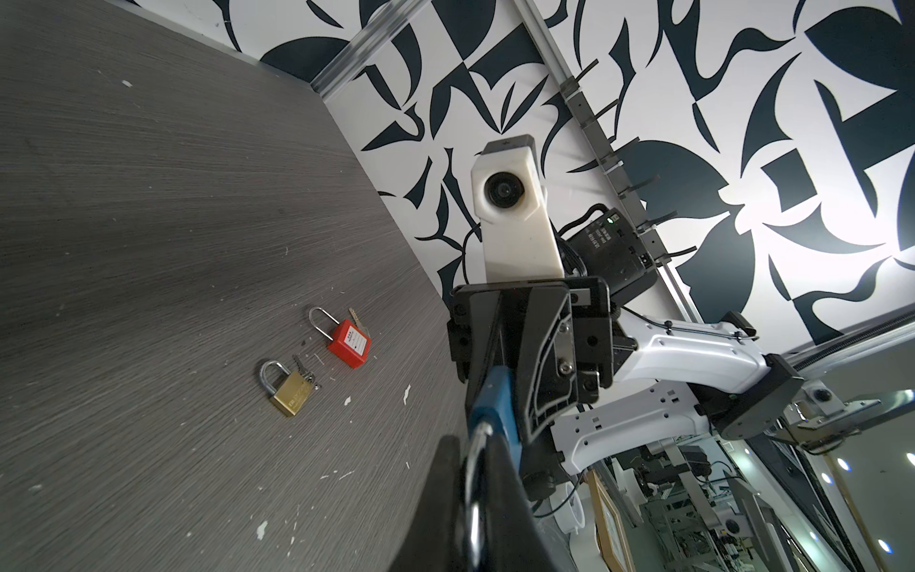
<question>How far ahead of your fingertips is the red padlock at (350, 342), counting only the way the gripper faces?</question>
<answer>roughly 26.2 cm</answer>
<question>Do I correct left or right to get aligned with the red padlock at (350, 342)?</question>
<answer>left</answer>
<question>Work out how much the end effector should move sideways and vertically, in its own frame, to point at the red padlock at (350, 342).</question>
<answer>left 14.3 cm, down 16.3 cm</answer>
